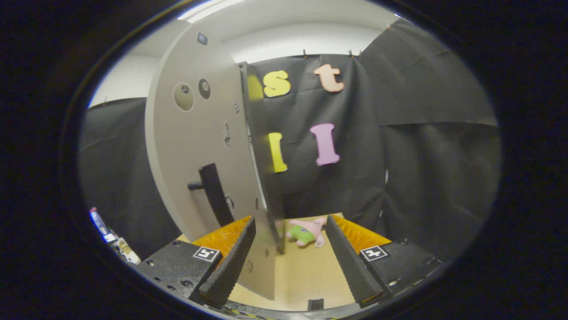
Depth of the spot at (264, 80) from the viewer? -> about 934 millimetres
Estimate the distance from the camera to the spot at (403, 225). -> about 739 millimetres
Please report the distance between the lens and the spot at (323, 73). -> about 862 millimetres
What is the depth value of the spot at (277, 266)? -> about 507 millimetres
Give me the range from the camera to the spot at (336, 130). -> about 945 millimetres
